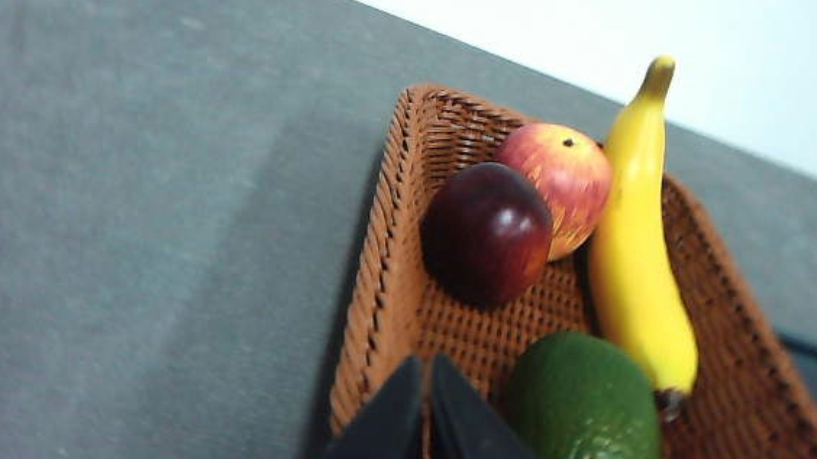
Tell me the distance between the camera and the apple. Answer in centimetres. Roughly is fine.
~34 cm

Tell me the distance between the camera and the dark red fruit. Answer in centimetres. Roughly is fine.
~30 cm

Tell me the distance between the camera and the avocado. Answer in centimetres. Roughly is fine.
~22 cm

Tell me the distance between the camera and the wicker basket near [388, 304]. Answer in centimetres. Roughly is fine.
~22 cm

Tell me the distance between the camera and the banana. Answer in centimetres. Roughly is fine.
~35 cm

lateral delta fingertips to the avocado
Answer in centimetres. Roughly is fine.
5 cm to the right

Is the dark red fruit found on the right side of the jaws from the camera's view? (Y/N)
Y

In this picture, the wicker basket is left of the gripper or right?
left

